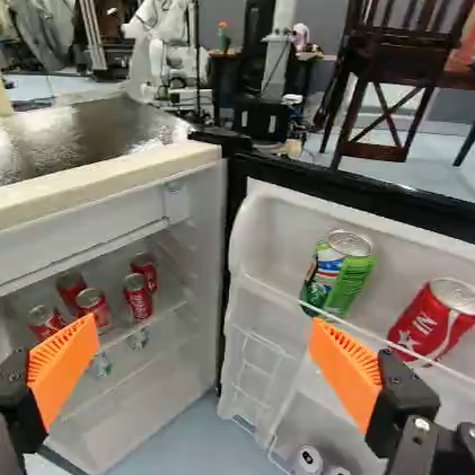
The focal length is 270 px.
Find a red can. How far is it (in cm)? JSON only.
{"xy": [439, 318], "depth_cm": 26.8}
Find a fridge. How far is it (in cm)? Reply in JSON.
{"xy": [3, 152], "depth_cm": 35.9}
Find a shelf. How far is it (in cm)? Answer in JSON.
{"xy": [170, 309], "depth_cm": 65.9}
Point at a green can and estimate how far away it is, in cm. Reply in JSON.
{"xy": [340, 273], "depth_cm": 30.4}
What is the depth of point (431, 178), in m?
2.125
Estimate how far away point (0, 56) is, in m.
5.558
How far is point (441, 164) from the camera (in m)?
2.334
